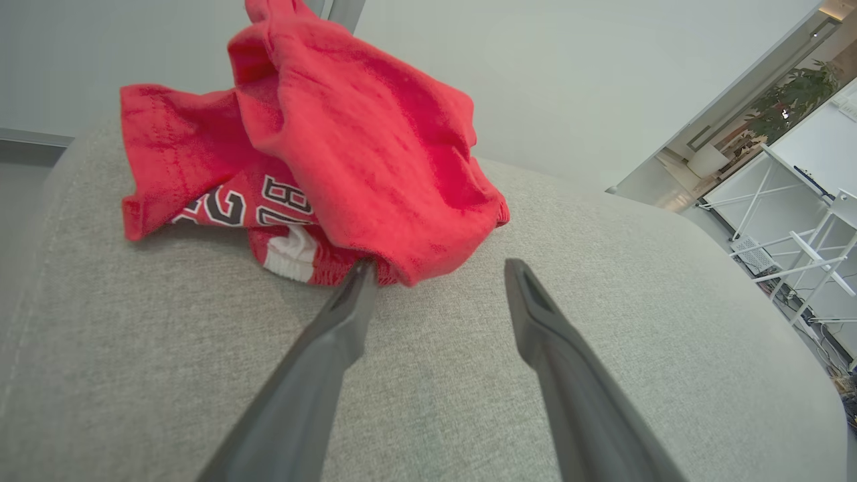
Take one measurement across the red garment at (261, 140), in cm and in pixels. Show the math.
True size ~ 14.9 cm
Opposite edges: (124, 139), (472, 144)
Size in pixels = sqrt((472 - 124)**2 + (144 - 139)**2) = 348 px
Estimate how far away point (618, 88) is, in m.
0.726
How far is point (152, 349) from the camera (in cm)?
12.3
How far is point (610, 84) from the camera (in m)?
0.713
